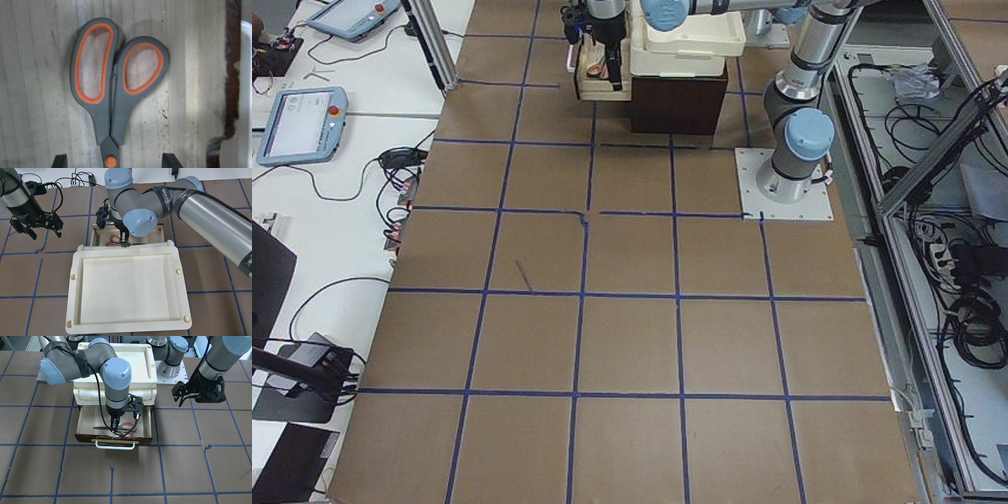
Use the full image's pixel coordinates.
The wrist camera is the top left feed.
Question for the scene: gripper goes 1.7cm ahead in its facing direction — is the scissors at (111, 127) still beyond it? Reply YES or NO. YES.
